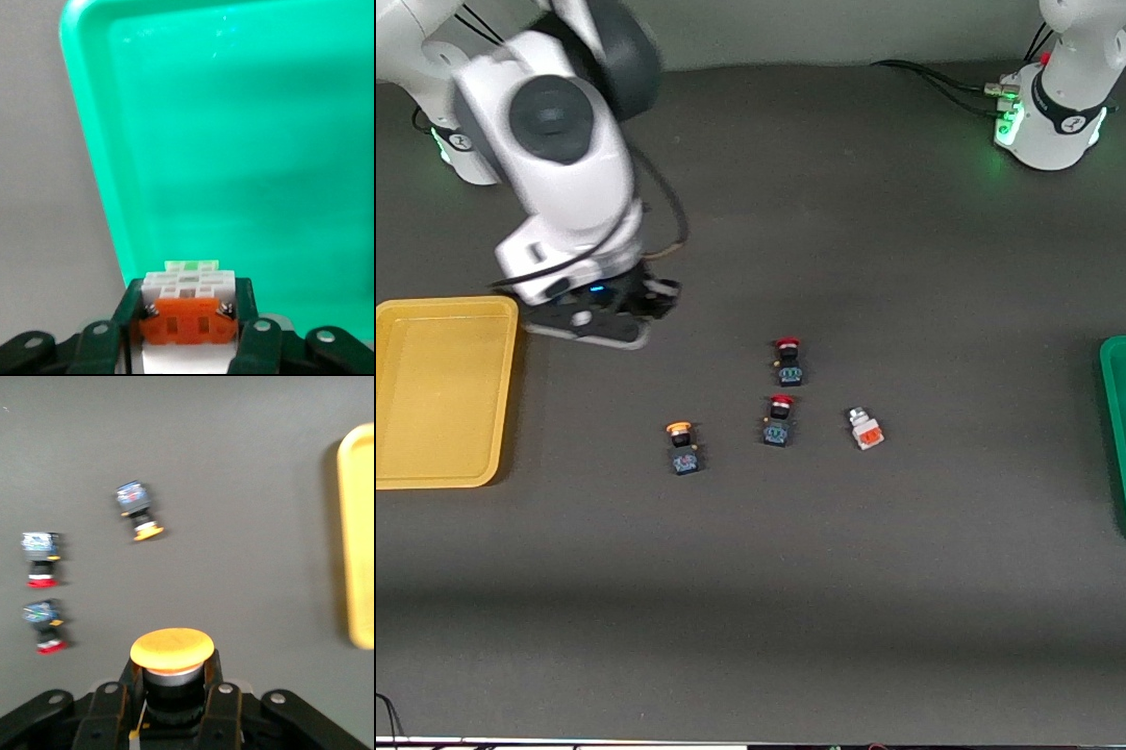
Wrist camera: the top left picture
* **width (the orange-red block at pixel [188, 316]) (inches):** 0.7
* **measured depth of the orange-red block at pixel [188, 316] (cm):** 12.5
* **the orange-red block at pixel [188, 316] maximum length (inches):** 1.4
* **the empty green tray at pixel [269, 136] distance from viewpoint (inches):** 11.7
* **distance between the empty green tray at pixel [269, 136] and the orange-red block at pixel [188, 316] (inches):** 7.8
